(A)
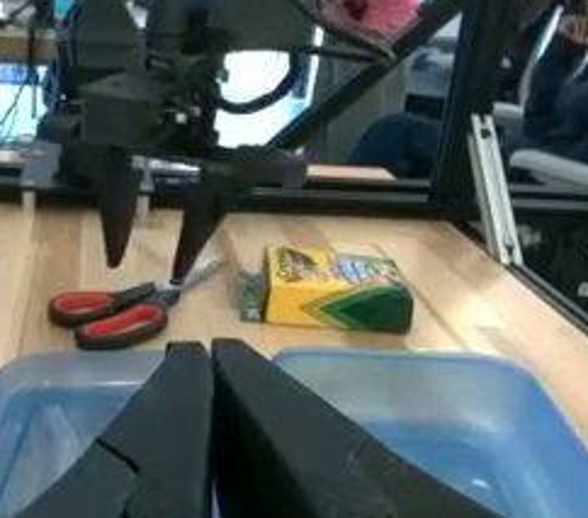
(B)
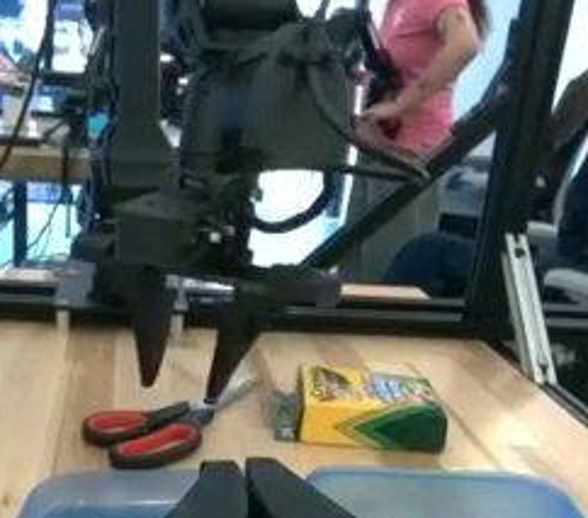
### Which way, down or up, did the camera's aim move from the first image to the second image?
up

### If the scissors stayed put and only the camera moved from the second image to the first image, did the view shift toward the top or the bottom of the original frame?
the bottom

